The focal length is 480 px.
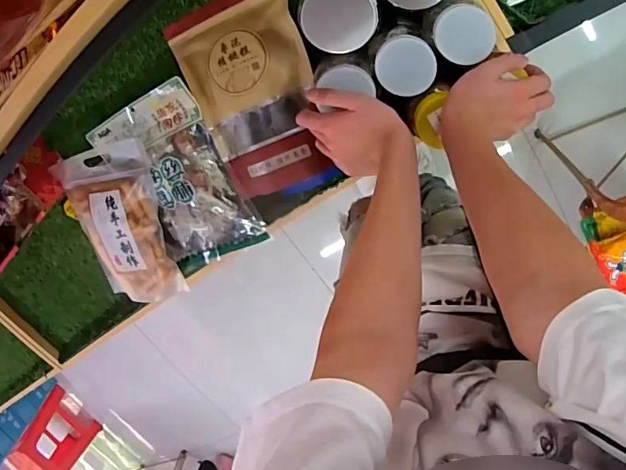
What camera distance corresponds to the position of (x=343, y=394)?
12.09 inches

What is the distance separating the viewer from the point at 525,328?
0.322 meters

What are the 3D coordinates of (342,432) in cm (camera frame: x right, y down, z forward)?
(1.7, 12.3, 28.3)

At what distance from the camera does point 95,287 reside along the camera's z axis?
95.4cm

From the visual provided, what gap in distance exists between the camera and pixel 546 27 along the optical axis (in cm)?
58.6

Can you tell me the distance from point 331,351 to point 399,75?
1.068 ft

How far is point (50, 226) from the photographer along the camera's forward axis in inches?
33.97

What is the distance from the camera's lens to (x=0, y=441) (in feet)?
5.370

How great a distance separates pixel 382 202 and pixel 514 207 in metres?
0.127

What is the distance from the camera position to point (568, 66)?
121.7cm

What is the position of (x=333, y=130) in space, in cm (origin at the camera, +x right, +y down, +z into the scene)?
(2.3, -12.0, 54.5)

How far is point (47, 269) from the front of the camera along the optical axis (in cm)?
91.9

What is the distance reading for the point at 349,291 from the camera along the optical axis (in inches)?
15.15

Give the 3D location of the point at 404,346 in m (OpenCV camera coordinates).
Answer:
(0.070, 0.085, 0.357)
